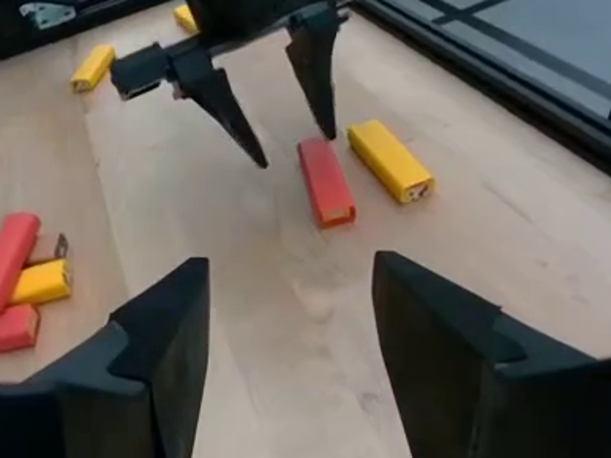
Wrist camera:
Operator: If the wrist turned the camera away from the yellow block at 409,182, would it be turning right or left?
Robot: Left
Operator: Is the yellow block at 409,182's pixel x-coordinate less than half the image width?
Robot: No
